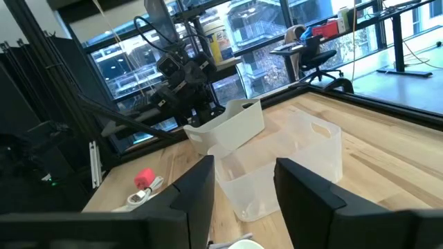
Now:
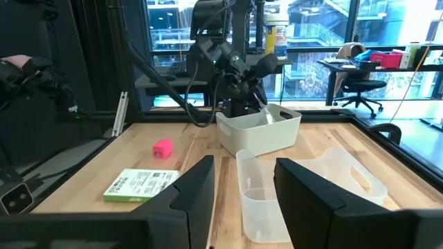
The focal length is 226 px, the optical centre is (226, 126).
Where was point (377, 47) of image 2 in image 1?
[316, 22]
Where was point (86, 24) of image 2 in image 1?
[37, 96]
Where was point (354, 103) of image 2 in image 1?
[316, 78]
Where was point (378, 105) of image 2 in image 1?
[338, 71]
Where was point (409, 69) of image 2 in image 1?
[348, 31]
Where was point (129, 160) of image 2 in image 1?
[116, 200]
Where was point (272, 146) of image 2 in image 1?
[245, 137]
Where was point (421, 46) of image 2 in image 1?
[350, 9]
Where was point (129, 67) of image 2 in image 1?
[87, 117]
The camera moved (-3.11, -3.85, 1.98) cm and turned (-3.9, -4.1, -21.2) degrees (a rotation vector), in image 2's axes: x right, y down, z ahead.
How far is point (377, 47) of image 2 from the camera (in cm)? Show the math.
Same point in image 1: (316, 22)
Lens distortion: small
Corrected for the turn = (316, 22) rotated by (3.9, 4.1, 21.2) degrees = (375, 45)
Shift in x = 375 - 377 = -2 px, too small to triangulate
Depth by eye ≈ 348.7 cm
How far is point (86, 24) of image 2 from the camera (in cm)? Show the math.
Same point in image 1: (37, 96)
Lens distortion: small
Corrected for the turn = (37, 96) rotated by (3.9, 4.1, 21.2) degrees = (84, 21)
Shift in y = 21 - 24 = -3 px, too small to triangulate
Depth by eye ≈ 236.0 cm
